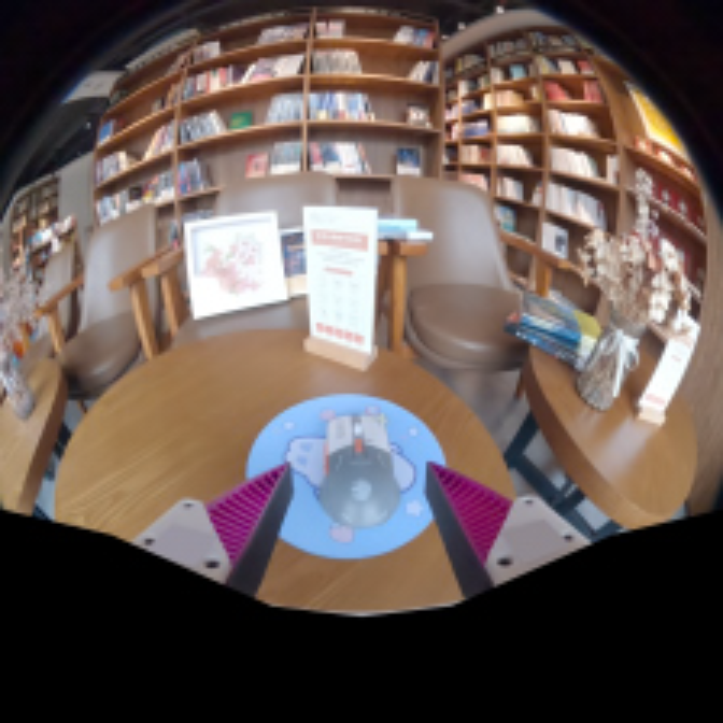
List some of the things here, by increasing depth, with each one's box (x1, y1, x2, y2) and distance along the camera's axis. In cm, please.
round blue mouse pad: [245, 394, 445, 558]; 29.3 cm
white menu sign: [303, 207, 378, 355]; 32.0 cm
stack of books: [504, 290, 600, 371]; 45.8 cm
white framed picture: [184, 213, 287, 320]; 71.7 cm
brown leather chair: [145, 171, 336, 349]; 82.0 cm
brown leather chair: [391, 178, 526, 371]; 88.5 cm

